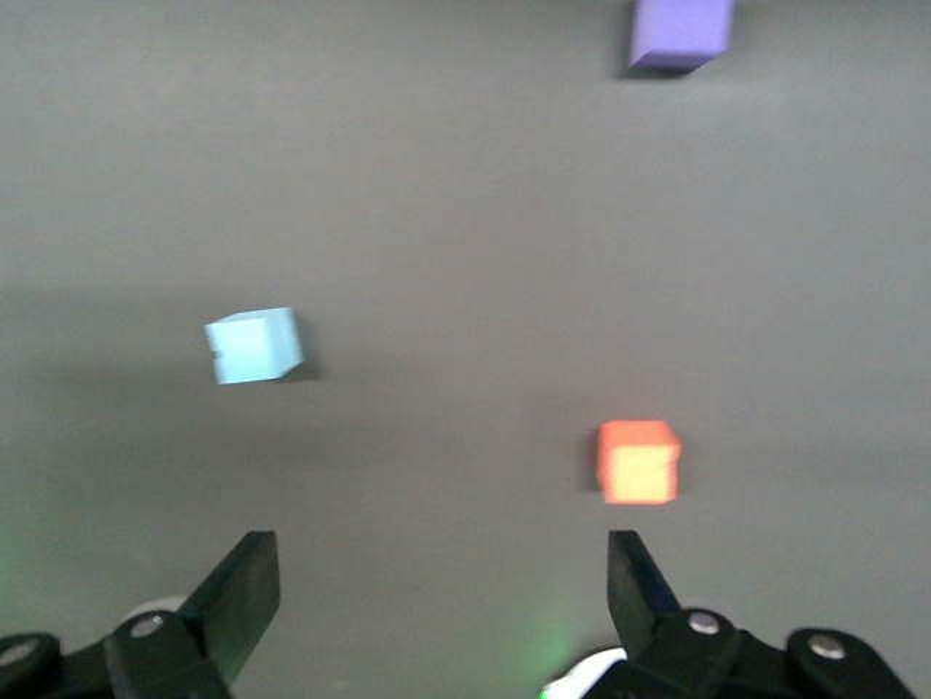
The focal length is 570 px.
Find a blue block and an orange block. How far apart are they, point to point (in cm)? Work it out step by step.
Blue block: at (253, 342), depth ≈ 55.1 cm
Orange block: at (637, 450), depth ≈ 55.7 cm
Offset across the image ≈ 39.3 cm
Depth offset = 55.7 − 55.1 = 0.6 cm
Total distance = √(offset across the image² + depth offset²) = √(39.3² + 0.6²) = 39.3 cm
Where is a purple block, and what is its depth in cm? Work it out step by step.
Location: (680, 35)
Edge pixels: (633, 35), (728, 35)
Apparent size = 728 − 633 = 95 px
Actual size ≈ 7.8 cm
Distance = focal length × actual size / apparent size = 570 × 7.8 / 95 = 46.8 cm
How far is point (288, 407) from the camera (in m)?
0.63
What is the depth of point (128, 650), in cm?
9.9
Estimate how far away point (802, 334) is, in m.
0.57
